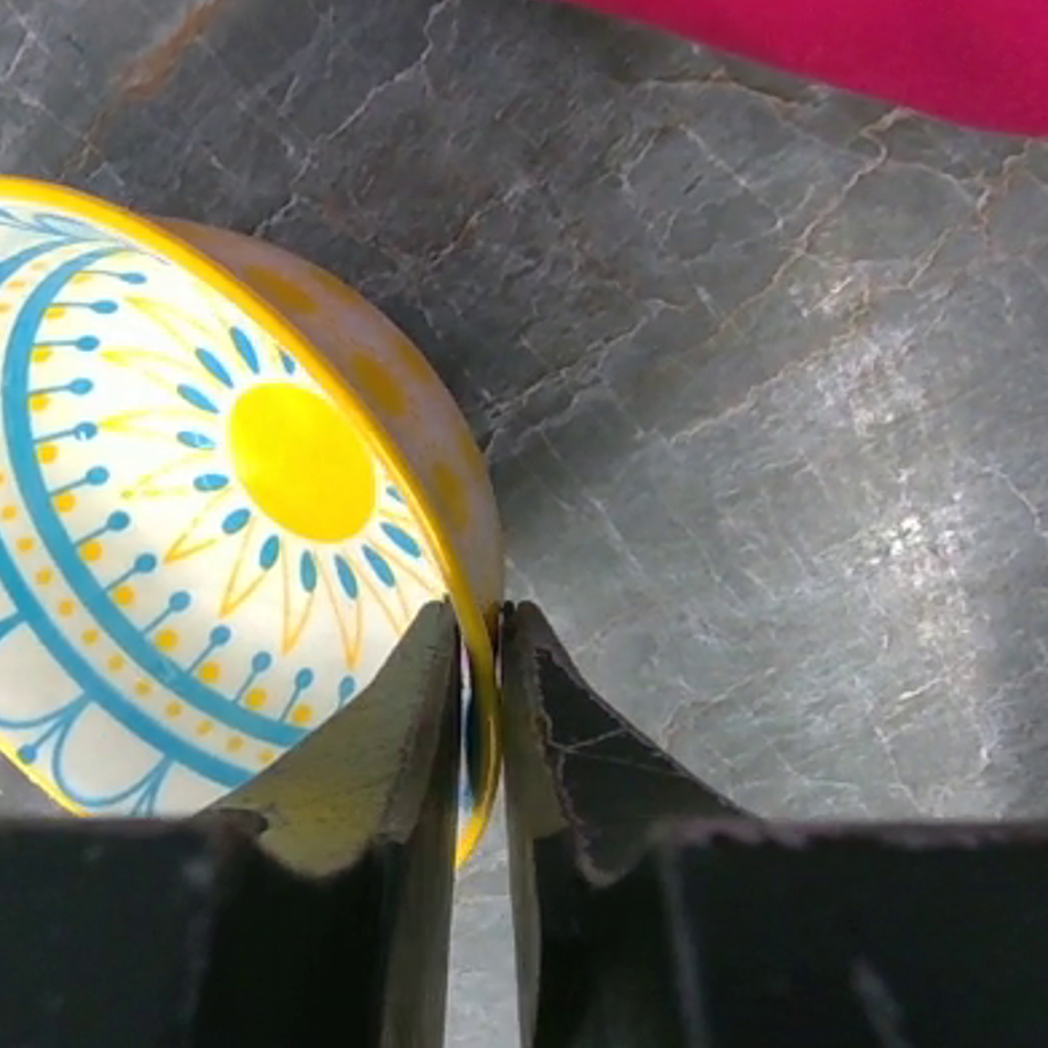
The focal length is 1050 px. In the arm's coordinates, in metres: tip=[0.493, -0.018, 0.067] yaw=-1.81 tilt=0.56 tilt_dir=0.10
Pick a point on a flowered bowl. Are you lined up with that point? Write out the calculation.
Flowered bowl: pixel (156, 483)
Going straight down, the gripper lands at: (537, 510)
Gap right in the picture ≈ -0.062 m
Gap up in the picture ≈ 0.010 m
Picture right, in the arm's axes = (cos(yaw), sin(yaw)) = (cos(-1.81), sin(-1.81)) = (-0.237, -0.972)
Picture up, in the arm's axes = (-sin(yaw), cos(yaw)) = (0.972, -0.237)
Move = gap right * picture right + gap up * picture up = -0.062 * (-0.237, -0.972) + 0.010 * (0.972, -0.237) = (0.024, 0.058) m
New position = tip + move = (0.493, -0.018) + (0.024, 0.058) = (0.517, 0.040) m
Distance to move = sqrt(0.024^2 + 0.058^2) = 0.063 m
Lined up (within 0.02 m)? 0.063 >= 0.02, so no
